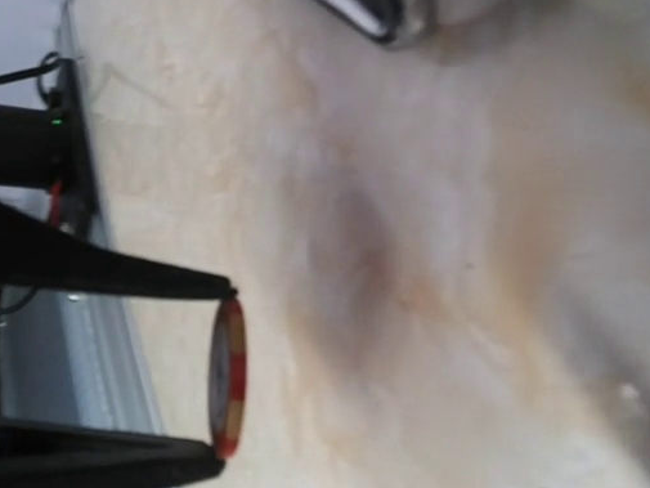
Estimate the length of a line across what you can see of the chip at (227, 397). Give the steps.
True span ≈ 3.7 cm
Edges: (227, 300), (227, 459)
Span in pixels = 459 − 300 = 159 px
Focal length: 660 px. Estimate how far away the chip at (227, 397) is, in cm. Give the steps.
Depth = focal length × true span / span in pixels = 660 × 3.7 / 159 = 15.4 cm
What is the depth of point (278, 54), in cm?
22.7
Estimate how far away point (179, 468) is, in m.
0.143
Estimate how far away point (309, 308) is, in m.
0.198
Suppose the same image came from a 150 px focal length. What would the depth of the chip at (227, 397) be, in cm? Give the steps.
Depth = focal length × true span / span in pixels = 150 × 3.7 / 159 = 3.5 cm
